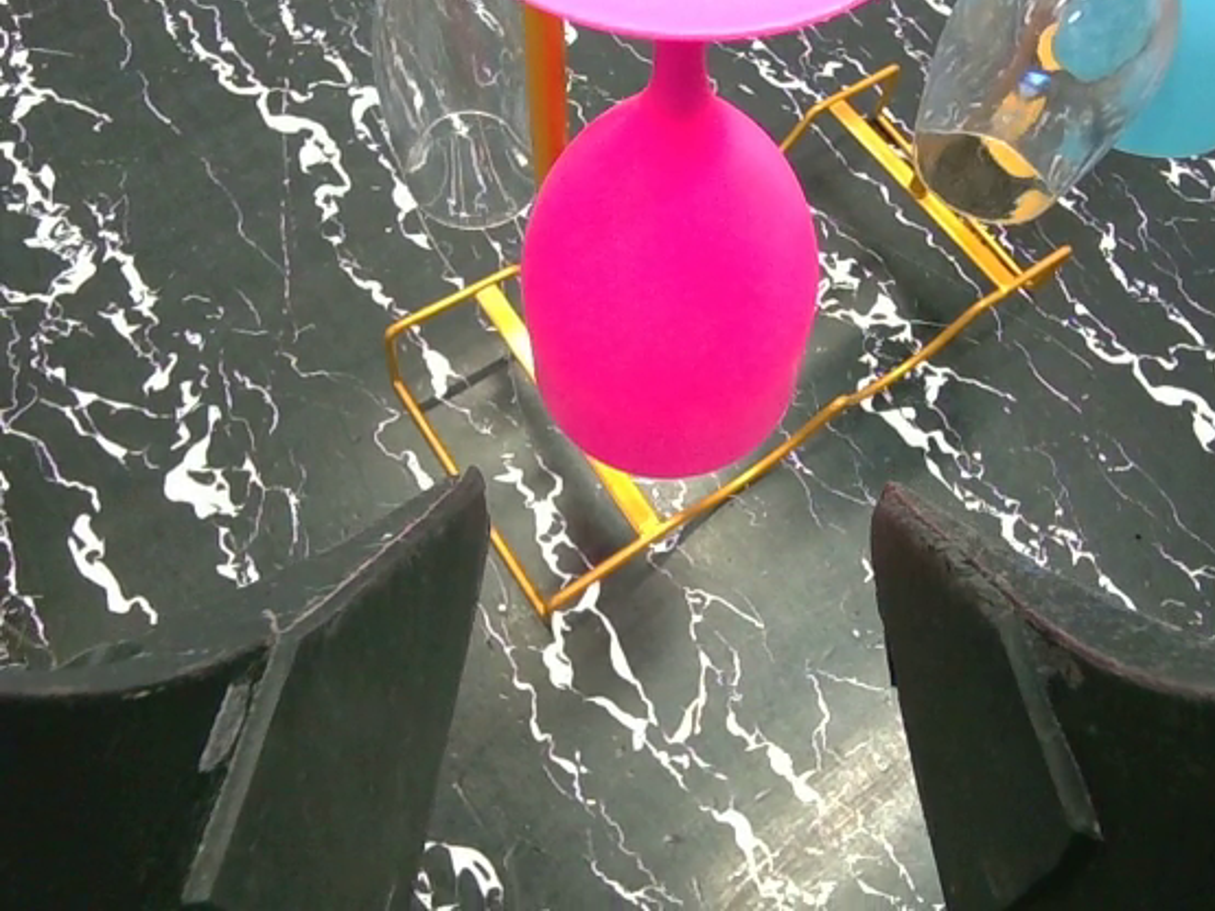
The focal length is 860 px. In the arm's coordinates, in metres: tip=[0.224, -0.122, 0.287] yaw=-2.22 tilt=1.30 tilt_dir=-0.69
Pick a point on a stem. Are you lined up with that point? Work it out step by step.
Stem: at (679, 84)
Where the gripper would land if lowered vertically: (597, 673)
Offset right in the picture ≈ -0.003 m
Offset up in the picture ≈ 0.073 m
Picture right, in the arm's axes = (cos(yaw), sin(yaw)) = (cos(-2.22), sin(-2.22)) = (-0.605, -0.797)
Picture up, in the arm's axes = (-sin(yaw), cos(yaw)) = (0.797, -0.605)
Move = offset right · picture right + offset up · picture up = -0.003 · (-0.605, -0.797) + 0.073 · (0.797, -0.605) = (0.060, -0.042) m
Target = tip + move = (0.224, -0.122) + (0.060, -0.042) = (0.284, -0.164) m
Length of the move = √(0.060² + (-0.042)²) = 0.073 m
Lined up (within 0.02 m)? 0.073 ≥ 0.02, so no
